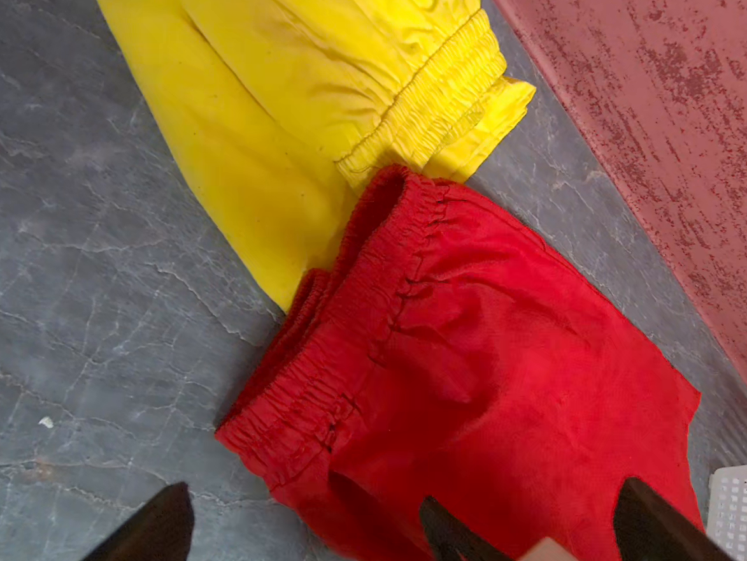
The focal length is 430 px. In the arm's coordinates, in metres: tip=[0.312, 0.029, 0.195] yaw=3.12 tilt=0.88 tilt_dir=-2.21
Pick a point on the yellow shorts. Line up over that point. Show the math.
Yellow shorts: pixel (290, 0)
Where the gripper would land: (208, 420)
Error right in the picture ≈ 0.019 m
Error up in the picture ≈ 0.236 m
Picture right, in the arm's axes = (cos(yaw), sin(yaw)) = (cos(3.12), sin(3.12)) = (-1.000, 0.022)
Picture up, in the arm's axes = (-sin(yaw), cos(yaw)) = (-0.022, -1.000)
Move = error right * picture right + error up * picture up = 0.019 * (-1.000, 0.022) + 0.236 * (-0.022, -1.000) = (-0.024, -0.236) m
Target = tip + move = (0.312, 0.029) + (-0.024, -0.236) = (0.288, -0.207) m
Length of the move = sqrt((-0.024)^2 + (-0.236)^2) = 0.237 m
Already lined up (within 0.02 m)? 0.237 >= 0.02, so no
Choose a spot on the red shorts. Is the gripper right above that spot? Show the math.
Red shorts: pixel (456, 375)
Where the gripper would land: (208, 420)
Error right in the picture ≈ 0.153 m
Error up in the picture ≈ 0.020 m
Picture right, in the arm's axes = (cos(yaw), sin(yaw)) = (cos(3.12), sin(3.12)) = (-1.000, 0.022)
Picture up, in the arm's axes = (-sin(yaw), cos(yaw)) = (-0.022, -1.000)
Move = error right * picture right + error up * picture up = 0.153 * (-1.000, 0.022) + 0.020 * (-0.022, -1.000) = (-0.153, -0.017) m
Target = tip + move = (0.312, 0.029) + (-0.153, -0.017) = (0.159, 0.012) m
Length of the move = sqrt((-0.153)^2 + (-0.017)^2) = 0.154 m
Lined up (within 0.02 m)? 0.154 >= 0.02, so no
